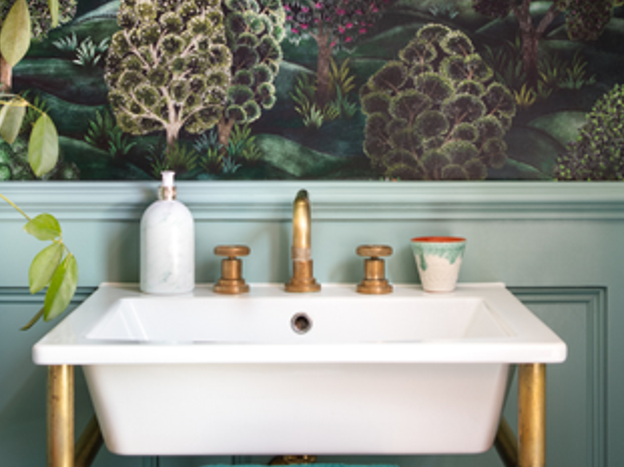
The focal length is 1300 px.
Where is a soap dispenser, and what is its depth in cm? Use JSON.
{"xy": [167, 243], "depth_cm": 186.3}
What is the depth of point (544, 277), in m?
1.981
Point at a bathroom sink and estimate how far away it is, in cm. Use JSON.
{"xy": [299, 367], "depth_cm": 159.6}
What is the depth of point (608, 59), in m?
1.964
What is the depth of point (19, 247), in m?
1.982
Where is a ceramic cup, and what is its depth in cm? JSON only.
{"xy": [438, 261], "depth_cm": 188.4}
